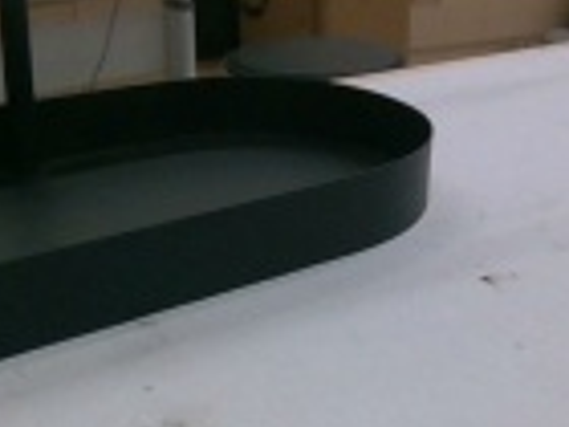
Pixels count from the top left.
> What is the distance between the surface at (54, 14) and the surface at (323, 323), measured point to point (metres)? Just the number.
1.883
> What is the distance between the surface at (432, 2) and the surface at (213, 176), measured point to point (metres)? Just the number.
2.899
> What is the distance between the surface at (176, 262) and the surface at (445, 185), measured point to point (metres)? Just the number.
0.152
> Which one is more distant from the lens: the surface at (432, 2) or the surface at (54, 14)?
surface at (432, 2)
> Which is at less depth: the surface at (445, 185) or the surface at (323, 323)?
surface at (323, 323)
